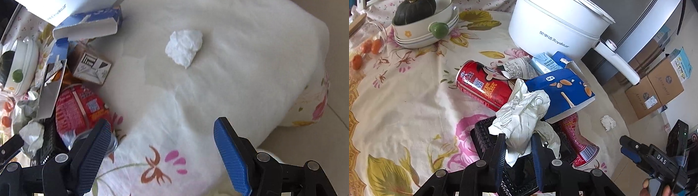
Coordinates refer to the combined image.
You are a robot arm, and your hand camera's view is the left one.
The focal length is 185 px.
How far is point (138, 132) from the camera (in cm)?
18.0
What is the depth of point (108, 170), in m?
0.181
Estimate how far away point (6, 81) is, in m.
0.365
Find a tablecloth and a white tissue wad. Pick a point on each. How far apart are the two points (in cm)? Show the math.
Tablecloth: at (237, 27), depth ≈ 16.3 cm
White tissue wad: at (185, 47), depth ≈ 17.3 cm
Gap in the image plane ≈ 5.3 cm
Depth gap = 17.3 − 16.3 = 1.0 cm
Straight-line distance = √(gap in the image plane² + depth gap²) = √(5.3² + 1.0²) = 5.4 cm
